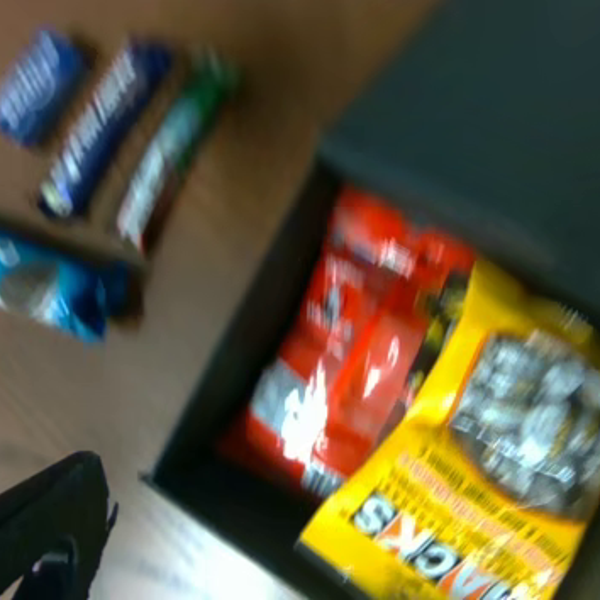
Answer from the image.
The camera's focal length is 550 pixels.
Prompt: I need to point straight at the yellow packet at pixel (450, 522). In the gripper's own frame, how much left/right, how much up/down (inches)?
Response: 1.7in to the right / 4.8in down

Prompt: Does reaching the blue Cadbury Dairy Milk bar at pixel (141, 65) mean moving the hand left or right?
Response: left

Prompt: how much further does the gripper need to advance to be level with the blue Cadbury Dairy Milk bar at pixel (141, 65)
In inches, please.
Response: around 12.5in

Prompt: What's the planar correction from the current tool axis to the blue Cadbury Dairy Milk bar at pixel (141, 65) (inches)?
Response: 5.5in to the left / 2.3in up

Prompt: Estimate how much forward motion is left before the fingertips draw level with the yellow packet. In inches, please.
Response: around 4.2in

